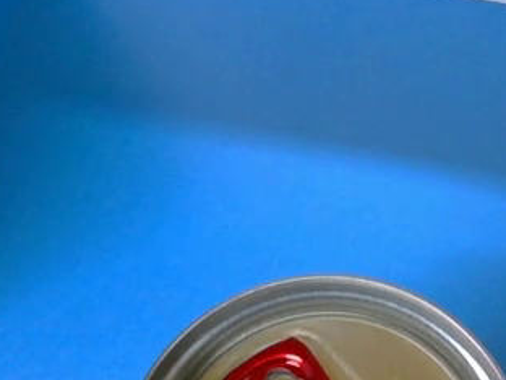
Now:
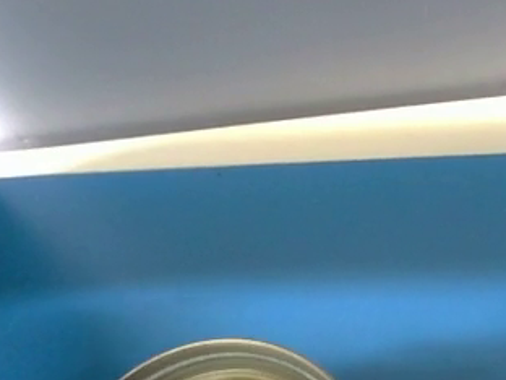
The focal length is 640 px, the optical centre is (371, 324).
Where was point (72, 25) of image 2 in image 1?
out of view
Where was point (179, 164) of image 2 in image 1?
out of view
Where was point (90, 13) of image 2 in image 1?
out of view
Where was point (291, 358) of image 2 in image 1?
moved
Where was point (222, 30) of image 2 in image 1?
out of view
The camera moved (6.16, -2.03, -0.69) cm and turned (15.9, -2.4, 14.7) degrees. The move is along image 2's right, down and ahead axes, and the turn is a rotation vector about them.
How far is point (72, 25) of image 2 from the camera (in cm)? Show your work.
Same point in image 1: out of view, so can't triangulate
Depth ~ 28.2 cm
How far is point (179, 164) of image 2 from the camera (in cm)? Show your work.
Same point in image 1: out of view, so can't triangulate
Depth ~ 31.1 cm
